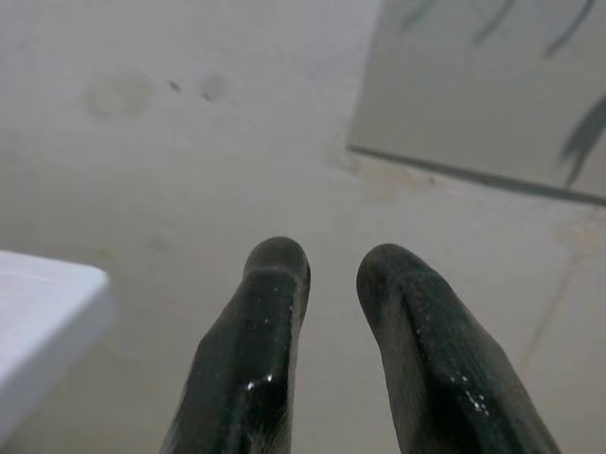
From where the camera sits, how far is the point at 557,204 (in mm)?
403

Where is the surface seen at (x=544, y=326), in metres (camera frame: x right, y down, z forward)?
(0.285, 0.121, 0.458)

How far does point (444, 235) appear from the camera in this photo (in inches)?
16.60

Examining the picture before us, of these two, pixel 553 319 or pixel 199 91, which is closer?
pixel 199 91

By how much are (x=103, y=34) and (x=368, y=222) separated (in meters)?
0.319

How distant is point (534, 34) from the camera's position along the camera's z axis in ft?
1.153

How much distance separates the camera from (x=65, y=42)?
14.30 inches

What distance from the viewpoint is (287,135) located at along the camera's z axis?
1.284 ft

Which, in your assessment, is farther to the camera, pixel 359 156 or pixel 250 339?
pixel 359 156

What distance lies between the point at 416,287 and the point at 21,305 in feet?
1.008

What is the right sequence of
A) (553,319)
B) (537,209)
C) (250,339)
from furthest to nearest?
(553,319), (537,209), (250,339)

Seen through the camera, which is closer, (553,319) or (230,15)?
(230,15)

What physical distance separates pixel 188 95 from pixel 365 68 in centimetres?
17.3

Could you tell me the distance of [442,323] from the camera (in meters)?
0.064

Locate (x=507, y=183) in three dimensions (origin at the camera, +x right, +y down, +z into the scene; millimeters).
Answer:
(208, -43, 397)

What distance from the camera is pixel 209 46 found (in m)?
0.363

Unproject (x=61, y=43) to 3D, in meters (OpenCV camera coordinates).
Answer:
(-0.233, -0.173, 0.364)

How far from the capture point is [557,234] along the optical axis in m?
0.415

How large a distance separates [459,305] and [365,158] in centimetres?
33.8

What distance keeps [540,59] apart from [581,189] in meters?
0.141

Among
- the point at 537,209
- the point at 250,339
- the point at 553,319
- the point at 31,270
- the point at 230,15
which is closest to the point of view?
the point at 250,339

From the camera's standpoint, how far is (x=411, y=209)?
0.413m

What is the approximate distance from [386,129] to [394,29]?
3.54 inches
